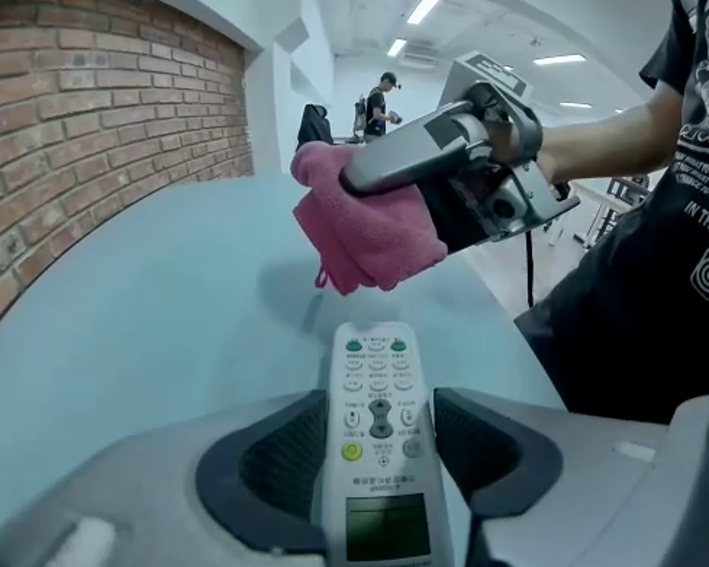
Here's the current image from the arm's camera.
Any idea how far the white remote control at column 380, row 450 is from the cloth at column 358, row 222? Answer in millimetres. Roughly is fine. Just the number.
106
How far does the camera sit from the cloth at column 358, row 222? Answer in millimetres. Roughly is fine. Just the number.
111
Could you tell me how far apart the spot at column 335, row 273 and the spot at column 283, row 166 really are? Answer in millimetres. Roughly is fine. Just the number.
1560
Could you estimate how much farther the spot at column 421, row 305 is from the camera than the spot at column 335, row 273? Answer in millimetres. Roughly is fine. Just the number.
59
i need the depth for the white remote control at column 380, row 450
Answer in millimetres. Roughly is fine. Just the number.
75
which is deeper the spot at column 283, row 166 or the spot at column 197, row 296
spot at column 283, row 166
